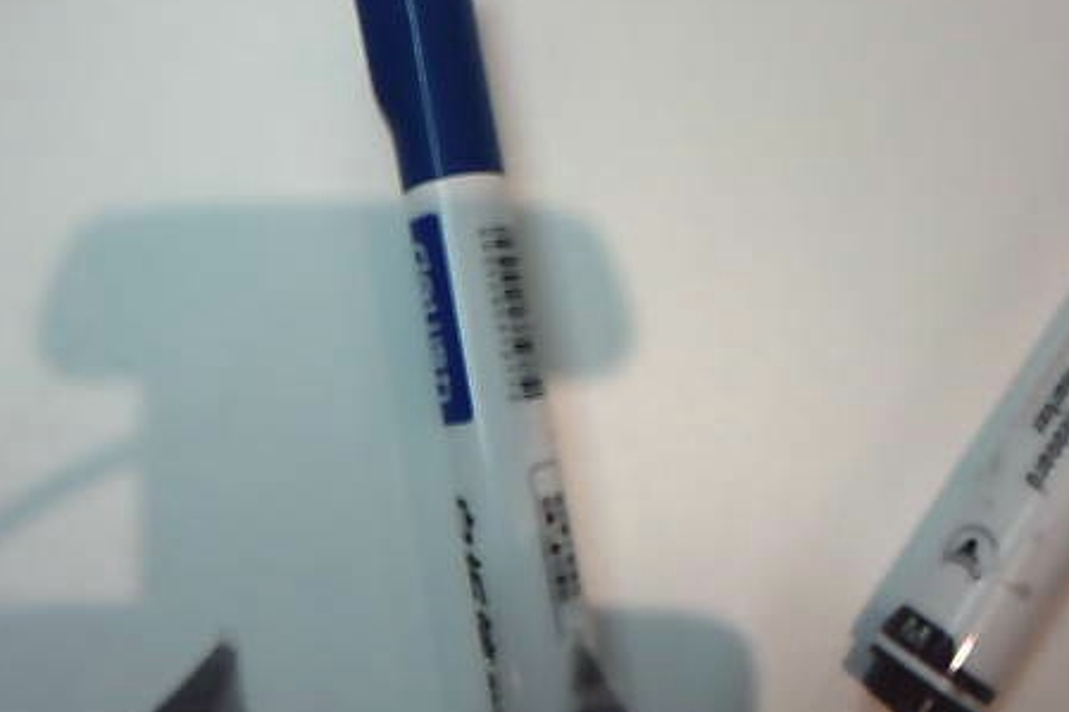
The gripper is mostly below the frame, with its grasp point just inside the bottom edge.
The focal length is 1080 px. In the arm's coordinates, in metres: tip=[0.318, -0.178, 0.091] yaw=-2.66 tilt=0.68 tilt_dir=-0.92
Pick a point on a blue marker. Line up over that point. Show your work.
Blue marker: at (415, 3)
Spot straight below the gripper: (485, 601)
Offset right in the picture ≈ -0.011 m
Offset up in the picture ≈ 0.080 m
Picture right, in the arm's axes = (cos(yaw), sin(yaw)) = (cos(-2.66), sin(-2.66)) = (-0.886, -0.463)
Picture up, in the arm's axes = (-sin(yaw), cos(yaw)) = (0.463, -0.886)
Move = offset right · picture right + offset up · picture up = -0.011 · (-0.886, -0.463) + 0.080 · (0.463, -0.886) = (0.047, -0.066) m
Goal = tip + move = (0.318, -0.178) + (0.047, -0.066) = (0.365, -0.244) m
Distance to move = √(0.047² + (-0.066)²) = 0.081 m
Already lined up (within 0.02 m)? 0.081 ≥ 0.02, so no
